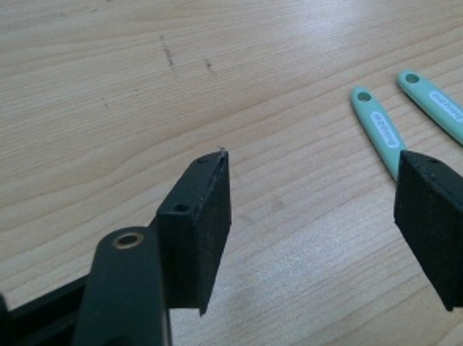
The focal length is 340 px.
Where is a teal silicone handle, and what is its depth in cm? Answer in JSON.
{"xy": [372, 115], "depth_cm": 18.3}
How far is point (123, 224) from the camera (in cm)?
15.7
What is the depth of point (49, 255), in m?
0.149
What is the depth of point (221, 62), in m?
0.212
